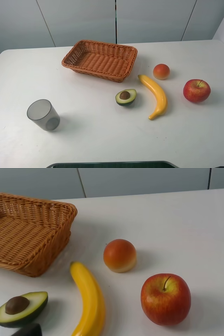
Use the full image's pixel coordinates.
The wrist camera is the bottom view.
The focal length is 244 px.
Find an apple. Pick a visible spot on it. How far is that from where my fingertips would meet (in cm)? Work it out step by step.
Where the fingertips would meet: at (139, 330), depth ~ 12.0 cm
Apple: at (166, 299), depth ~ 35.0 cm
Forward = object depth - fingertip depth = 35.0 - 12.0 = 23.0 cm
Right of the fingertips ~ 4.7 cm
Down from the fingertips ~ 1.5 cm
Straight-line distance = sqrt(forward**2 + right**2 + down**2) = sqrt(23.0**2 + 4.7**2 + 1.5**2) = 23.5 cm
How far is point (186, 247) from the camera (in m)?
0.51
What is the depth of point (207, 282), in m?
0.44
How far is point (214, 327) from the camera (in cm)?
38.6
